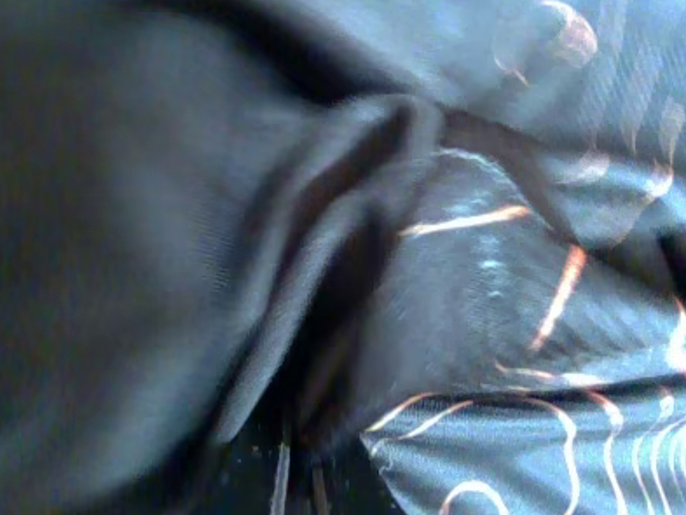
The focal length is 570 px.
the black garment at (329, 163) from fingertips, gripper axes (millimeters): 6 right, 36 up and 26 forward
